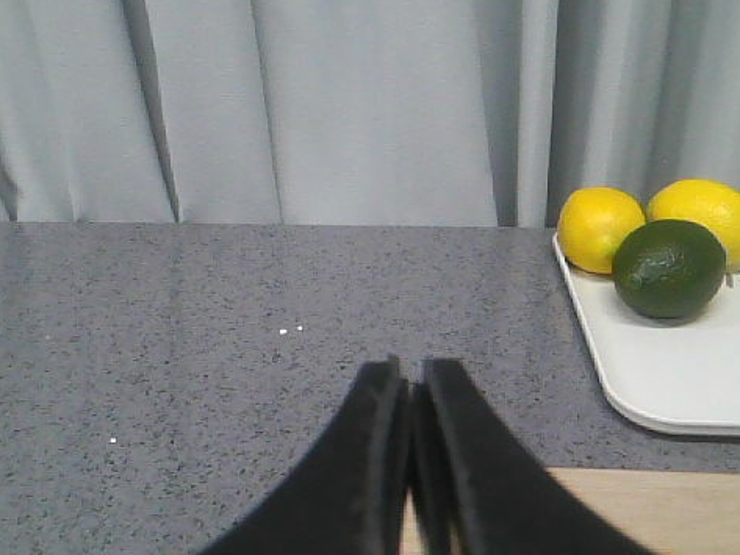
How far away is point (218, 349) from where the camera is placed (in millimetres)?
498

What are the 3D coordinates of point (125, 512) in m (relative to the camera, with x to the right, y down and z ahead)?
(-0.113, 0.108, 0.372)

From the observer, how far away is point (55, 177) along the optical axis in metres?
0.663

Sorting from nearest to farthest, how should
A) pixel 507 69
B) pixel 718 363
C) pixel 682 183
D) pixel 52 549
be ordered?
pixel 52 549 → pixel 718 363 → pixel 682 183 → pixel 507 69

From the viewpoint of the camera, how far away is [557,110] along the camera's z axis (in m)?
0.652

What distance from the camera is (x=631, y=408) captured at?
1.355 feet

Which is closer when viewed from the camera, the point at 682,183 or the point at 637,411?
the point at 637,411

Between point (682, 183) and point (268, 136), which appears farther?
point (268, 136)

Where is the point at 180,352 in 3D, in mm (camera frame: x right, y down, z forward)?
(-119, 47, 495)

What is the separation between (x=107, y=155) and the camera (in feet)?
2.120

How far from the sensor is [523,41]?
1.988ft

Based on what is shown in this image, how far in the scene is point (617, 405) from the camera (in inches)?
16.63

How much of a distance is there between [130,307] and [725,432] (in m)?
0.387

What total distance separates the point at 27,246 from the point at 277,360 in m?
0.276

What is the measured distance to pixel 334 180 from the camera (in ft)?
2.174

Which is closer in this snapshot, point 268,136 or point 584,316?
point 584,316

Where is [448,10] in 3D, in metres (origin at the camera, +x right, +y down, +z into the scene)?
(0.061, -0.211, 0.592)

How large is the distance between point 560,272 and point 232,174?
0.286 metres

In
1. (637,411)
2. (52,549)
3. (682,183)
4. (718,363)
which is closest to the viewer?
(52,549)

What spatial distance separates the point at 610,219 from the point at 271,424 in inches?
11.31

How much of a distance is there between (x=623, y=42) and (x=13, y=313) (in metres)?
0.504

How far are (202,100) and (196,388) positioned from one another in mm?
266

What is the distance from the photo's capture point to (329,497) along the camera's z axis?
80mm
